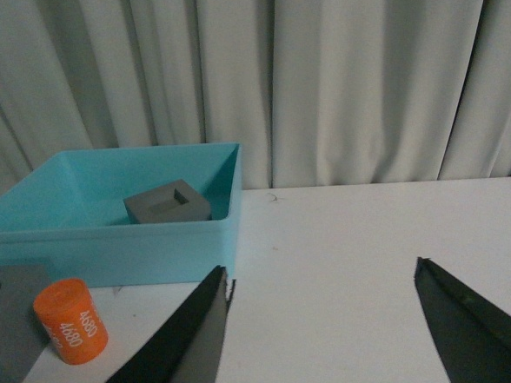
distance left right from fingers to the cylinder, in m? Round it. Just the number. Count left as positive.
0.21
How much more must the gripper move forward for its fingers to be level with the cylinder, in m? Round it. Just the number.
0.15
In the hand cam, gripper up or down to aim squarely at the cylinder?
down
